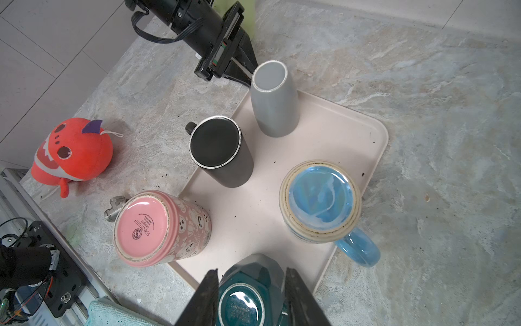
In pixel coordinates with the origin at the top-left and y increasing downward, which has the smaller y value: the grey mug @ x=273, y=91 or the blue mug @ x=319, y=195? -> the grey mug
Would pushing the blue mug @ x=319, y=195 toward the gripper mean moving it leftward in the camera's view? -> yes
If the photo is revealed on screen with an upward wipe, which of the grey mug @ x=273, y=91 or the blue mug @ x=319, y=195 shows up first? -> the blue mug
